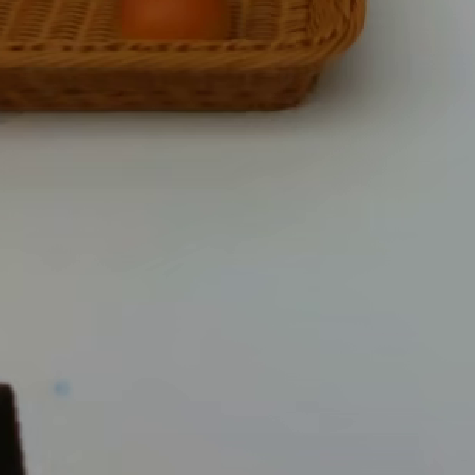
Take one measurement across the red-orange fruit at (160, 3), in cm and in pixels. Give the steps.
Physical size ≈ 6.2 cm
Endpoints: (119, 3), (226, 3)
Size in pixels = 226 − 119 = 107 px
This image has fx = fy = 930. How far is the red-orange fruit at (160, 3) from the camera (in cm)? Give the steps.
Depth = focal length × physical size / size in pixels = 930 × 6.2 / 107 = 53.9 cm
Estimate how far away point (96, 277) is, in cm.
47.2
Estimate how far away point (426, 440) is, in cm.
40.7
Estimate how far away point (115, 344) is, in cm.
44.4
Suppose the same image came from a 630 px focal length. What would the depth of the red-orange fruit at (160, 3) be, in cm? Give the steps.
Depth = focal length × physical size / size in pixels = 630 × 6.2 / 107 = 36.5 cm
